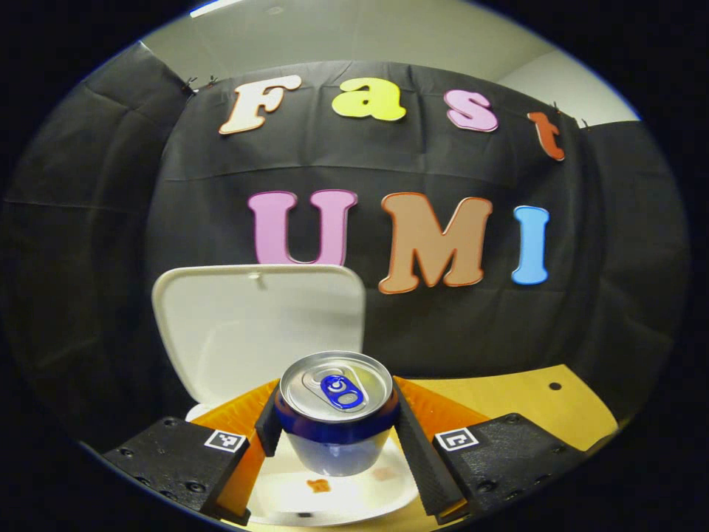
more distant: pixel (x=456, y=394) or pixel (x=330, y=283):
Pixel (x=456, y=394)
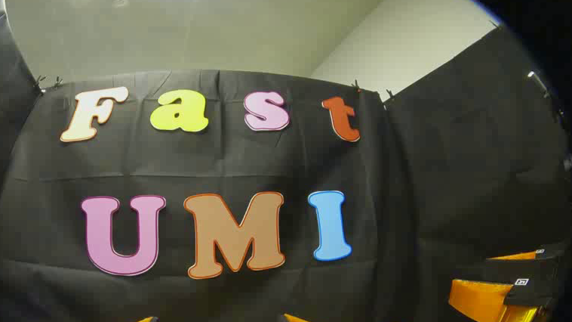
more distant: pixel (x=236, y=156) or pixel (x=169, y=58):
Pixel (x=169, y=58)
